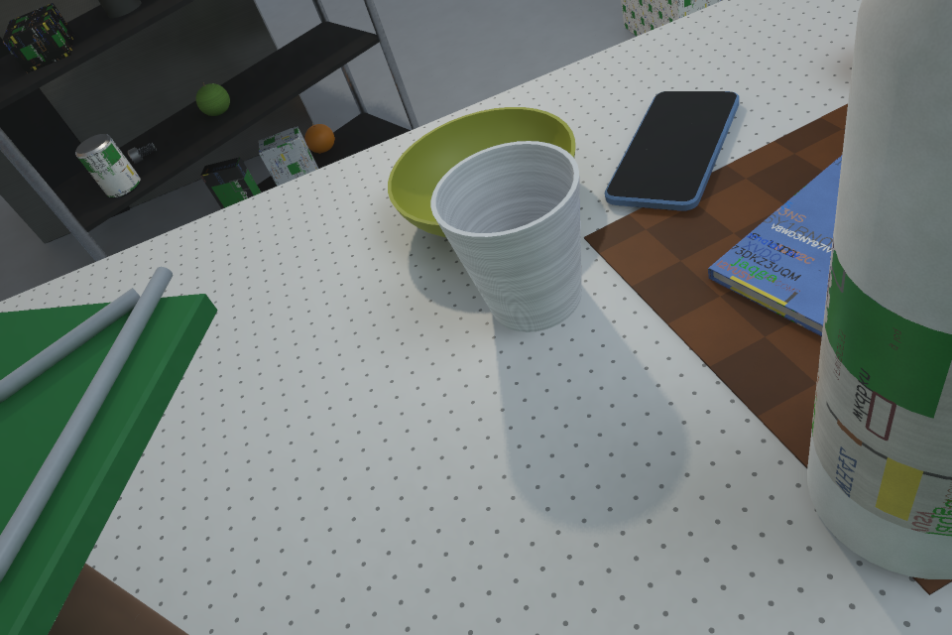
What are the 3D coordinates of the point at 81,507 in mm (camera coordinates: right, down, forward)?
(-77, 37, 141)

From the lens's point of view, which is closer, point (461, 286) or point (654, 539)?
point (654, 539)

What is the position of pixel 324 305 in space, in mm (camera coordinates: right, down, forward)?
(-114, -9, 543)

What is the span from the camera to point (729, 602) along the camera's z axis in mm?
324

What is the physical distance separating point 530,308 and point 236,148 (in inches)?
69.73

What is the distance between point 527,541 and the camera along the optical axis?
1.214 feet

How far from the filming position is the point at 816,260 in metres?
0.432

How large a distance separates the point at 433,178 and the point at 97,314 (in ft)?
1.431

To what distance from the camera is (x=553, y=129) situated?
0.565 m

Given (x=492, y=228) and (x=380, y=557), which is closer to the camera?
(x=380, y=557)

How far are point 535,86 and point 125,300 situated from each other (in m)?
0.564

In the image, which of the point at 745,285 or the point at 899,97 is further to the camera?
the point at 745,285

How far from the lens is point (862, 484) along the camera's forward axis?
287mm

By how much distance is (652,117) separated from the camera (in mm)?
580

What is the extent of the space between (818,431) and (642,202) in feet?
0.813

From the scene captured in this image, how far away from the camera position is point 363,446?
44.0 cm

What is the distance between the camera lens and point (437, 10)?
2412 millimetres

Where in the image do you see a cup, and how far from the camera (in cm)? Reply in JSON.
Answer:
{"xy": [525, 257], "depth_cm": 40.9}
